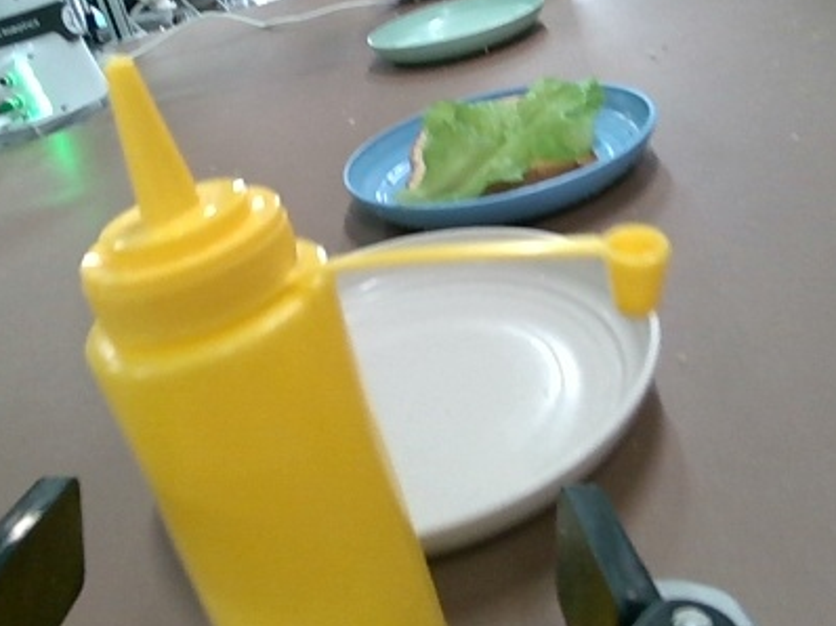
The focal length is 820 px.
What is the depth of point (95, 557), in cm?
29.3
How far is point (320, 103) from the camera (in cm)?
80.6
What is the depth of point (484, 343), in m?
0.35
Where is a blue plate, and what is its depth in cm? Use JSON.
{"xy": [379, 169], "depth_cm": 54.2}
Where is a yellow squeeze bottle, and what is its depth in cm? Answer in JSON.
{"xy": [219, 353], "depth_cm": 12.9}
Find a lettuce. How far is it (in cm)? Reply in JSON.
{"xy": [482, 143], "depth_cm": 47.7}
